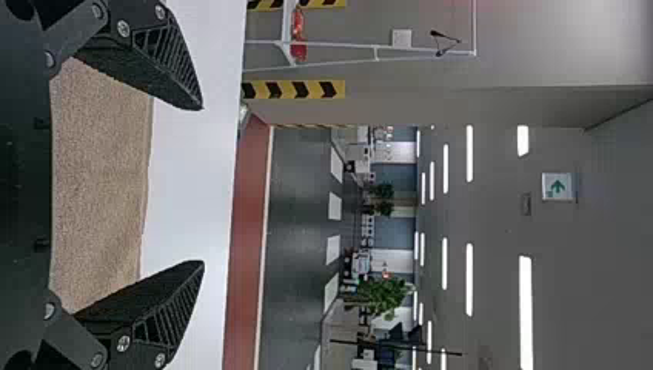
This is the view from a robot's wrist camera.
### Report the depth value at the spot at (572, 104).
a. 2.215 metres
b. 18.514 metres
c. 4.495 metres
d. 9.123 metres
a

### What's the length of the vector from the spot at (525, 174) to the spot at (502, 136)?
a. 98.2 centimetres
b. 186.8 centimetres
a

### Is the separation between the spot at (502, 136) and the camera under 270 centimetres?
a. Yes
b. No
b

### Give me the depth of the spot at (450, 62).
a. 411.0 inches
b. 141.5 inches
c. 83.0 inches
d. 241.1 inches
c

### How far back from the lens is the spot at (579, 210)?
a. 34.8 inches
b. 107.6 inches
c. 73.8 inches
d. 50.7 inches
b

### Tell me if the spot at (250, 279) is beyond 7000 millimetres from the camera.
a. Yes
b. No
b

